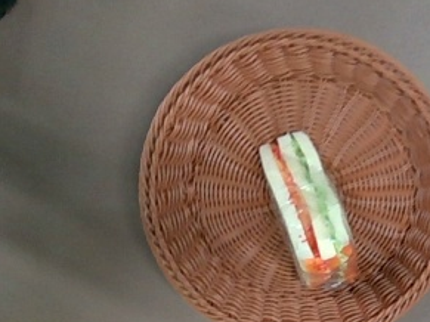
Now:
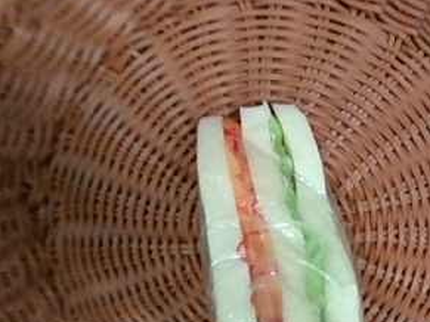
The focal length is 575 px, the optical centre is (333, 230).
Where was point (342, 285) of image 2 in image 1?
[333, 204]
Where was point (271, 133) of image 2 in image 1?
[293, 147]
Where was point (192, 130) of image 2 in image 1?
[256, 152]
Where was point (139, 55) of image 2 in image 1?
[224, 122]
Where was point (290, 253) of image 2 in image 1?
[310, 197]
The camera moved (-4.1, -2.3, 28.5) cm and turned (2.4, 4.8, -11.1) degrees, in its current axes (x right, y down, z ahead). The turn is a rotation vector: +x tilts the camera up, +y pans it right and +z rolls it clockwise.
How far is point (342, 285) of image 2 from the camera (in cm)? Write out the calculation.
Same point in image 1: (333, 204)
Lens distortion: small
Corrected for the turn = (333, 204) rotated by (-2.4, -4.8, 11.1) degrees = (288, 224)
Disparity in y = 224 - 285 = -61 px
Pixels from centre = 224 - 230 = -6 px
Depth = (focal length * move down - pixels from centre * move ahead) / disparity = (575 * (-2.3) - (-6) * 28.5) / (-61) = (-1322.5 - (-171)) / (-61) = -1151.5 / (-61) = 18.9 cm
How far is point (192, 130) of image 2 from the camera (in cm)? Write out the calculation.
Same point in image 1: (256, 152)
Lens distortion: small
Corrected for the turn = (256, 152) rotated by (-2.4, -4.8, 11.1) degrees = (222, 157)
Disparity in x = 222 - 192 = 30 px
Pixels from centre = 222 - 333 = -111 px
Depth = (focal length * move right - pixels from centre * move ahead) / disparity = (575 * (-4.1) - (-111) * 28.5) / 30 = (-2357.5 - (-3163.5)) / 30 = 806 / 30 = 26.9 cm
